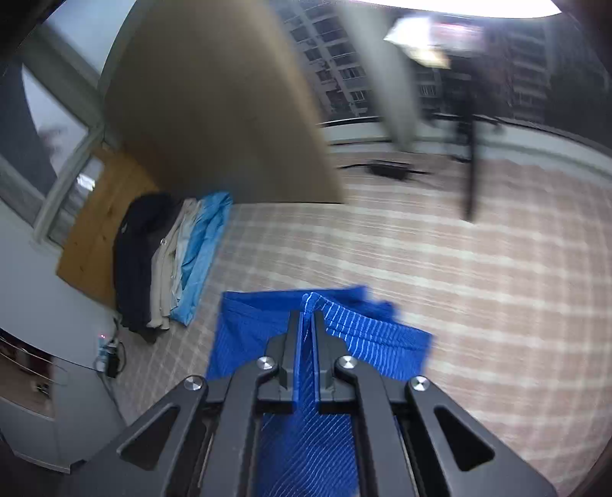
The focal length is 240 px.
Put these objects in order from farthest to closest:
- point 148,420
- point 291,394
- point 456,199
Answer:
point 456,199 > point 291,394 > point 148,420

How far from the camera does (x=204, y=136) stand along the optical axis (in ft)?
1.141

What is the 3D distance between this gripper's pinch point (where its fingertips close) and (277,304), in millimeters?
178

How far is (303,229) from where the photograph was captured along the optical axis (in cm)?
35.0

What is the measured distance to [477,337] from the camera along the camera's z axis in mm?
176

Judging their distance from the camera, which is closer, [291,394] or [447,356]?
[291,394]

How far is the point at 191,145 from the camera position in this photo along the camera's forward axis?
1.248 ft

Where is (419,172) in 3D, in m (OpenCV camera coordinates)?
(0.163, -0.113, 0.295)

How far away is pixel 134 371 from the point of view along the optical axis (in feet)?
1.352

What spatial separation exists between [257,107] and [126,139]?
48.4 cm

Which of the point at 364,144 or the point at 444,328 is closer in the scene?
the point at 444,328

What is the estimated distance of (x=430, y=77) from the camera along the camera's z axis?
24.3 cm

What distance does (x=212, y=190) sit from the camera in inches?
18.98

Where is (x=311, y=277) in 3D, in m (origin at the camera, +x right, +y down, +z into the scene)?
(0.007, 0.033, 0.305)

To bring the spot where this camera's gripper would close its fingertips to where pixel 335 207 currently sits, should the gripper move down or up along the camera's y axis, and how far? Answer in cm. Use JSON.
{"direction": "up", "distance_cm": 10.2}

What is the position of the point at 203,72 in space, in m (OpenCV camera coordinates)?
(-0.141, -0.248, 0.231)

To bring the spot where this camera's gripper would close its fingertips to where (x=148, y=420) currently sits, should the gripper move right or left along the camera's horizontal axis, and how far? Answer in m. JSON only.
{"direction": "left", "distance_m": 0.047}

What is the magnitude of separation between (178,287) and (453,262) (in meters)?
0.446

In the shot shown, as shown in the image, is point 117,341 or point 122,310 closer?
point 122,310

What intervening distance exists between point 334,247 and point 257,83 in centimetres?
23.7

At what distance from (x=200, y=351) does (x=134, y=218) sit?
265 millimetres

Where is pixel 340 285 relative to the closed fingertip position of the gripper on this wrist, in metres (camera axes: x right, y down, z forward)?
(0.041, 0.004, 0.149)

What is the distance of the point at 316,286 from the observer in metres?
0.294

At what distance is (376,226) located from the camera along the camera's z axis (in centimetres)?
29.3

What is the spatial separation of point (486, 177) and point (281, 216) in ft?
1.068

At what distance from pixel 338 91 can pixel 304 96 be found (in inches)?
6.12

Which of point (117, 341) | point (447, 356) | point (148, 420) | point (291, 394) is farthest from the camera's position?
point (117, 341)
